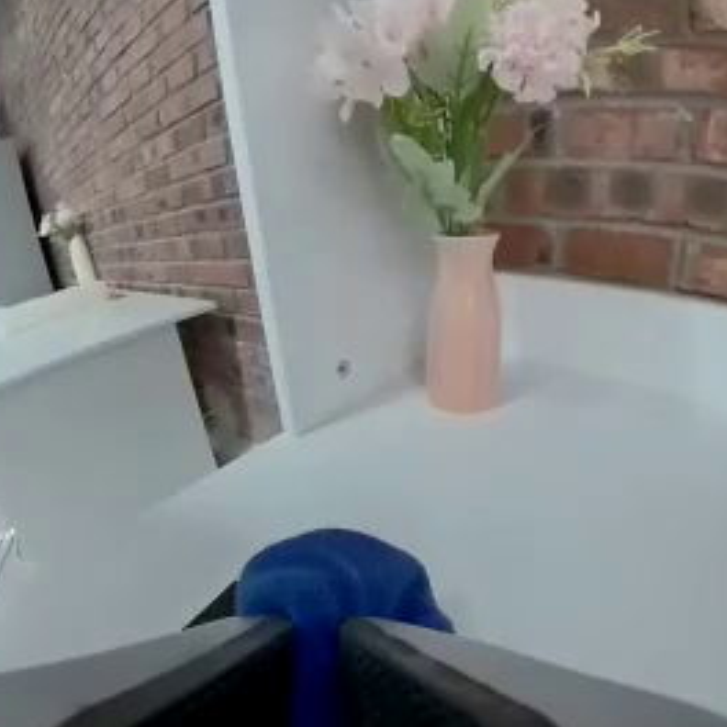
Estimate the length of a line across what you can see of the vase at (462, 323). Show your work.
Real size ≈ 4.9 cm
Opposite edges: (430, 323), (499, 323)
Apparent size = 499 - 430 = 69 px
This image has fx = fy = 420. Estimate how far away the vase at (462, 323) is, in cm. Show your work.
Depth = focal length × real size / apparent size = 420 × 4.9 / 69 = 29.8 cm
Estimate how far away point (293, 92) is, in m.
0.22
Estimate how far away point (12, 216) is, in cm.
161.9
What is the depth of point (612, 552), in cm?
17.6
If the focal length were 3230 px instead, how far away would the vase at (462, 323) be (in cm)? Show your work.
Depth = focal length × real size / apparent size = 3230 × 4.9 / 69 = 229.4 cm
